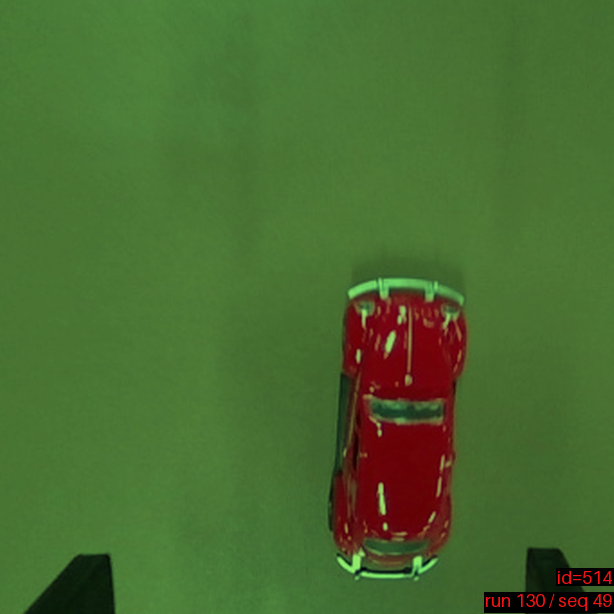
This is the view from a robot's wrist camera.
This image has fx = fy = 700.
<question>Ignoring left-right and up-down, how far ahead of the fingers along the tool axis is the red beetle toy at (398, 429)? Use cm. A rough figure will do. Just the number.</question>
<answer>7</answer>
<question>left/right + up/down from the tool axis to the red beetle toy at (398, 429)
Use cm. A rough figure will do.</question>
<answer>right: 2 and up: 1</answer>
